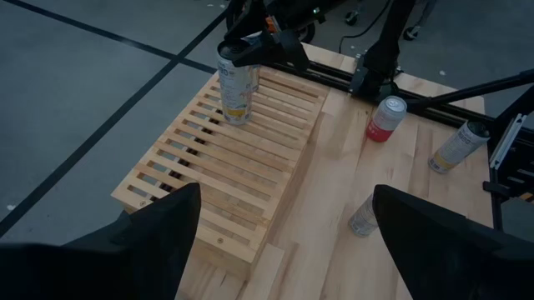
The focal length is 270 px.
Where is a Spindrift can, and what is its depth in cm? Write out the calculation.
Location: (236, 76)
Opposite edges: (220, 82), (251, 82)
Size in the image = 251 - 220 = 31 px
Physical size ~ 5.2 cm
Distance = focal length * physical size / size in the image = 270 * 5.2 / 31 = 45.3 cm
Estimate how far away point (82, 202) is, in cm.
142.4
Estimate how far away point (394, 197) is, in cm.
9.4
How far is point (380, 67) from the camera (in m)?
0.749
